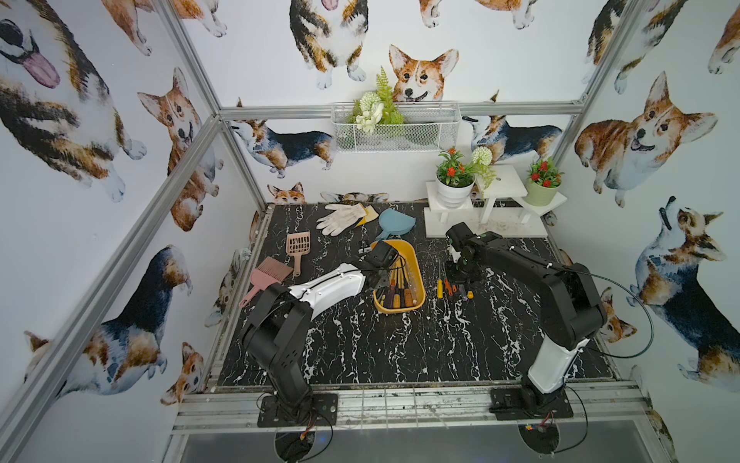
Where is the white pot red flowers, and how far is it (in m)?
(455, 180), 0.890 m
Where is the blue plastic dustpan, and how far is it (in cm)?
(393, 223), 117.7 cm
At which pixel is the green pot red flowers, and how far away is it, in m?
(543, 180), 0.935 m
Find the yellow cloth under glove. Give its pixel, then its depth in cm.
(371, 214), 118.9 cm
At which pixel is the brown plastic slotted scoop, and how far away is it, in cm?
(296, 244), 110.6 cm
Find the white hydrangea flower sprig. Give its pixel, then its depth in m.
(482, 156), 0.899 m
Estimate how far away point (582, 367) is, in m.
0.82
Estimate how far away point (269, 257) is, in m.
1.07
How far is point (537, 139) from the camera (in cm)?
106.7
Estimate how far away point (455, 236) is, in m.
0.79
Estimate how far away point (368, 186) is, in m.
1.21
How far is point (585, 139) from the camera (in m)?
0.98
